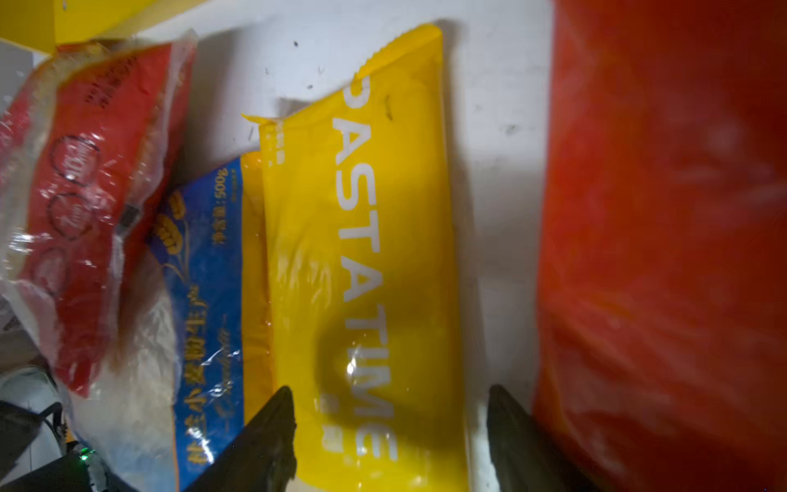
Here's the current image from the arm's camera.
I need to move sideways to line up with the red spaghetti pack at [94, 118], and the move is 14 centimetres left.
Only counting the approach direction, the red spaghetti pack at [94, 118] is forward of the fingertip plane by 7 centimetres.
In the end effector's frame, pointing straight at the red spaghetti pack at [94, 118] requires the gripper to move up.
